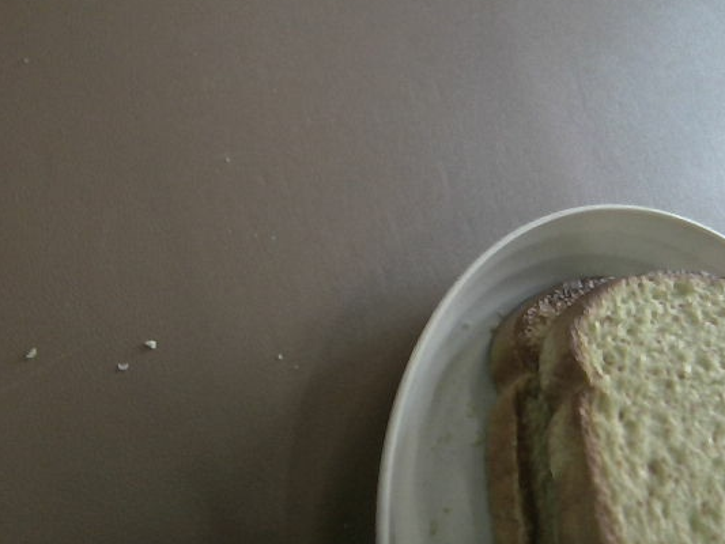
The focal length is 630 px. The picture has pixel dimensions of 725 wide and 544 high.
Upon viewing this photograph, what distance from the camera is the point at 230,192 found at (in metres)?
0.189

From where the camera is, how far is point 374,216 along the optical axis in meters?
0.206

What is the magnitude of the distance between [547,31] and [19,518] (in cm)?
25.3

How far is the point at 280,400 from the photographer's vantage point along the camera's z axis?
0.176 meters

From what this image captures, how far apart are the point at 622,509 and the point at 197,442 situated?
0.346ft

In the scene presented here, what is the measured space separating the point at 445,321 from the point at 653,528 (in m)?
0.072

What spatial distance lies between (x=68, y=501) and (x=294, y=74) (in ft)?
0.471

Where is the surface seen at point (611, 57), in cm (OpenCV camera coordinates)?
(10.8, -9.3, 27.6)

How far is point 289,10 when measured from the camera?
218mm

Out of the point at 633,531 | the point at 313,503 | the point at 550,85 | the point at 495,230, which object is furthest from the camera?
the point at 550,85

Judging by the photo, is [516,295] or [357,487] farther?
[516,295]

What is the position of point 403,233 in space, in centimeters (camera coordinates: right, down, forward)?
(1.3, -1.3, 20.8)

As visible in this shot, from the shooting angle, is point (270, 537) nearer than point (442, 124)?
Yes

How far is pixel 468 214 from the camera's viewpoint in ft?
0.724

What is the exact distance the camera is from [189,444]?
16.4cm

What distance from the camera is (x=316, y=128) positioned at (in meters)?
0.207

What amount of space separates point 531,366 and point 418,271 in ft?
0.155

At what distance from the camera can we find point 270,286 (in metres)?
0.185

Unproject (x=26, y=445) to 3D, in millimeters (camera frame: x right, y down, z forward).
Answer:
(-80, 41, 150)

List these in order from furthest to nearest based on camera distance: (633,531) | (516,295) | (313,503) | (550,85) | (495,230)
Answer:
(550,85), (495,230), (516,295), (313,503), (633,531)

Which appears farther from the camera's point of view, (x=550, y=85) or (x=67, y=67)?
(x=550, y=85)

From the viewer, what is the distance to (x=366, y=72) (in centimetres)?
22.2

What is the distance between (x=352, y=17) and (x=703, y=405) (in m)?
0.169
